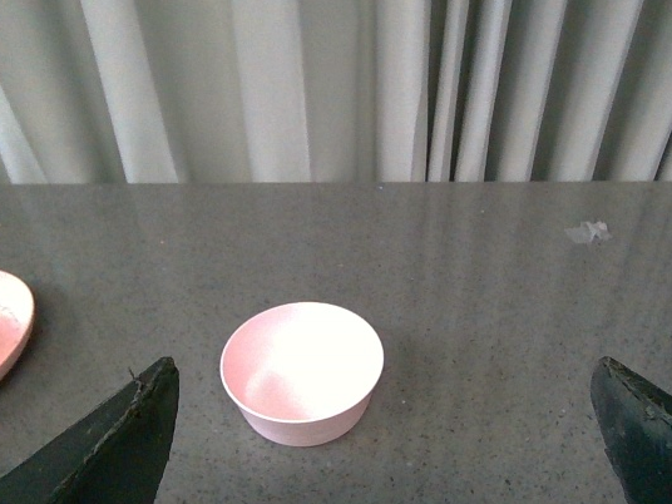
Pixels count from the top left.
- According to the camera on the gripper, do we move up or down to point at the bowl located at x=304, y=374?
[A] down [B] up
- A
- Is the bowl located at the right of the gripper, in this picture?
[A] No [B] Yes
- A
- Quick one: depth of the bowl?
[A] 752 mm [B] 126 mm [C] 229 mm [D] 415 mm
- D
